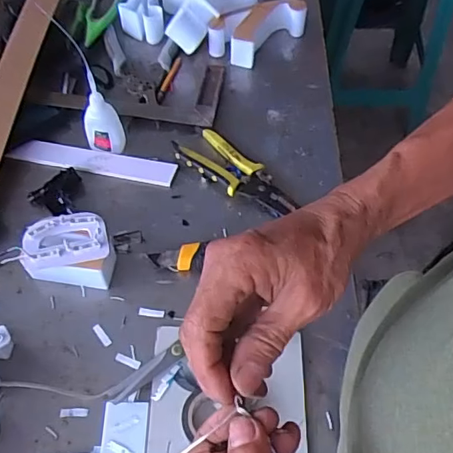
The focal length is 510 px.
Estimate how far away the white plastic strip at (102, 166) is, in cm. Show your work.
Endpoints: (15, 149), (175, 176)
True size ≈ 19.2 cm
Apparent size = sqrt((175 - 15)^2 + (176 - 149)^2) = 162 px
Depth = focal length * true size / apparent size = 510 * 19.2 / 162 = 60.4 cm
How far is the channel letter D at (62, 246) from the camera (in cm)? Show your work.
Endpoints: (19, 257), (116, 257)
True size ≈ 9.8 cm
Apparent size = 116 - 19 = 97 px
Depth = focal length * true size / apparent size = 510 * 9.8 / 97 = 51.5 cm
